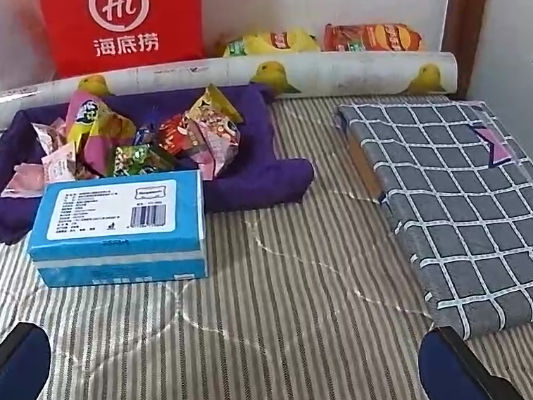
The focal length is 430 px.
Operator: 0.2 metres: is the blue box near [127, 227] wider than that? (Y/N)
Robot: N
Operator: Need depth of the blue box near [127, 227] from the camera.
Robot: roughly 35.5 centimetres
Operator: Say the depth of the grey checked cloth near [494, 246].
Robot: roughly 37.0 centimetres
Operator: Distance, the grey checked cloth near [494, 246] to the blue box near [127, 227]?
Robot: roughly 34.5 centimetres
